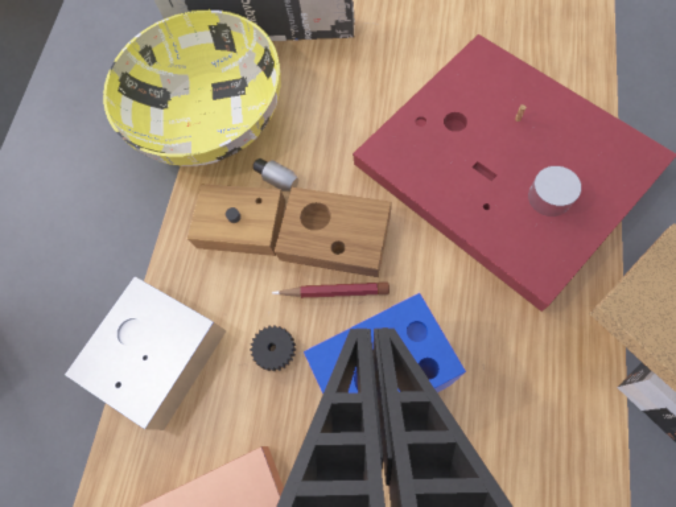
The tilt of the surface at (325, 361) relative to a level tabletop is 0 degrees.
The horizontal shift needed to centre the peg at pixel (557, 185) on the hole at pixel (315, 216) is 18.4 centimeters.
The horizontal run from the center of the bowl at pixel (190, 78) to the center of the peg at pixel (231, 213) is 12.5 centimeters.
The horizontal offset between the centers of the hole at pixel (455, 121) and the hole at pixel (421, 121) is 2.9 centimeters.
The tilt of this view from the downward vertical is 22 degrees.
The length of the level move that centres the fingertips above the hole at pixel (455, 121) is 23.8 centimeters.
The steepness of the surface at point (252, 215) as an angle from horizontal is 0 degrees.
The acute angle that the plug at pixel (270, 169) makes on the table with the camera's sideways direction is 33 degrees.
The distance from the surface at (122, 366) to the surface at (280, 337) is 11.5 centimeters.
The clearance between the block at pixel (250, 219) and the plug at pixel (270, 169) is 0.6 centimeters.
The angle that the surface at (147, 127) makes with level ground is 44 degrees.
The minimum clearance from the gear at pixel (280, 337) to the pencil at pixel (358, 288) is 2.5 centimeters.
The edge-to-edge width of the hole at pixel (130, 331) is 2.1 centimeters.
